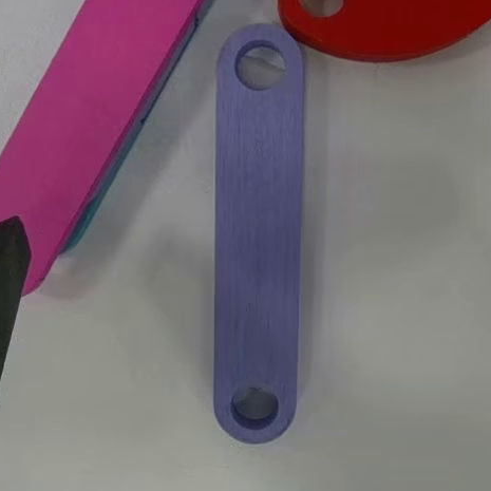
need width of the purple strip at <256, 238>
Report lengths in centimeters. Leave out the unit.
1.9
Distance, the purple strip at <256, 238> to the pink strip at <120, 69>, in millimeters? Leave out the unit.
44
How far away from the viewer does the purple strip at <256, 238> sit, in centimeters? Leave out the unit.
14.6
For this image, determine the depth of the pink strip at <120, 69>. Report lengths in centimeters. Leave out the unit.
13.7
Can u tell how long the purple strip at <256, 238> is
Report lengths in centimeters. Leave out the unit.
8.9
